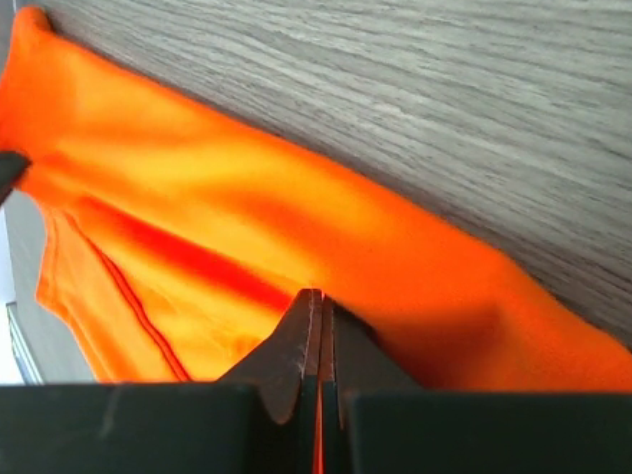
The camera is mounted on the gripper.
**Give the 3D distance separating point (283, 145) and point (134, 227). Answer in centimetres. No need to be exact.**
Around 11 centimetres.

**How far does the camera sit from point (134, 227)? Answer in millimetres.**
Point (134, 227) sits about 247 millimetres away.

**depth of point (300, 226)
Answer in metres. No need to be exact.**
0.15 metres from the camera.

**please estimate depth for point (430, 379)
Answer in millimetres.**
Roughly 122 millimetres from the viewpoint.

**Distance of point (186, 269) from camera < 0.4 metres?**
yep

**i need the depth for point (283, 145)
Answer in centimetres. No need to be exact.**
Depth: 16 centimetres.

